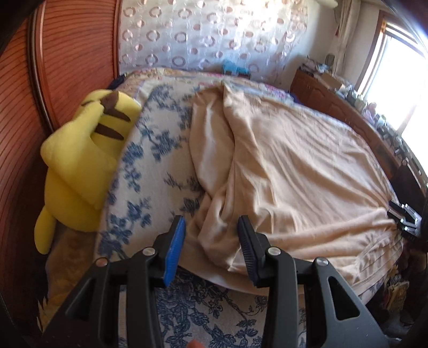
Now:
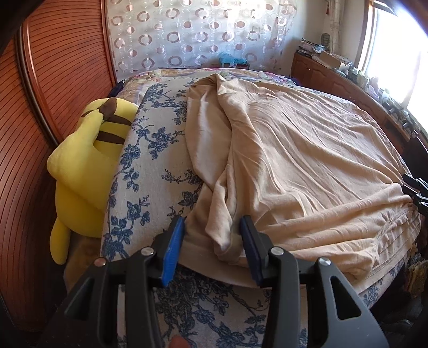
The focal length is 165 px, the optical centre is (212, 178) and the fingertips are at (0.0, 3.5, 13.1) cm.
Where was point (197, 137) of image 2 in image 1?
[201, 146]
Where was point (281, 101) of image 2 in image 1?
[282, 119]
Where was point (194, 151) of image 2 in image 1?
[198, 159]
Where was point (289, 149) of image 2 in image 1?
[286, 167]
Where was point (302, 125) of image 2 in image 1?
[300, 145]
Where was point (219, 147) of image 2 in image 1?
[222, 159]
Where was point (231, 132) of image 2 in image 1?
[234, 145]
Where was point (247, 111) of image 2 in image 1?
[251, 126]
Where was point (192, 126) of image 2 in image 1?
[196, 134]
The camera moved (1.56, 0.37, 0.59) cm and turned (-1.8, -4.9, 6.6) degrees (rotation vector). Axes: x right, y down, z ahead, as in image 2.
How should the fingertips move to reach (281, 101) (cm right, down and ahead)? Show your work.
Same point in image 1: (282, 119)
Lens distortion: too large to triangulate
Depth by eye ~ 24.1 cm
Right of the camera ~ 11.8 cm
Down from the camera ~ -13.1 cm
Offset = (right, down, depth) - fingertips = (11.8, -13.1, 24.1) - (0.0, 3.5, 13.1) = (11.8, -16.6, 11.0) cm
Between the fingers? no
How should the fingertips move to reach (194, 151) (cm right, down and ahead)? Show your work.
Same point in image 1: (198, 159)
Lens distortion: small
With the camera's turn undone = (198, 159) rotated by (1.8, 4.9, -6.6) degrees = (210, 155)
Shift in x = 210 - 194 = 16 px
Pixels from centre = 210 - 212 = -2 px
Depth = (focal length * move right - pixels from centre * move ahead) / shift = (165 * 1.56 - (-2) * 0.59) / 16 = (257.4 - (-1.18)) / 16 = 258.58 / 16 = 16.2 cm
Right of the camera = (x - centre x) * depth / focal length = (194 - 212) * 16.2 / 165 = -1.8 cm
Down from the camera = (y - centre y) * depth / focal length = (151 - 178) * 16.2 / 165 = -2.7 cm
Offset = (right, down, depth) - fingertips = (-1.8, -2.7, 16.2) - (0.0, 3.5, 13.1) = (-1.8, -6.2, 3.1) cm
Between the fingers? no
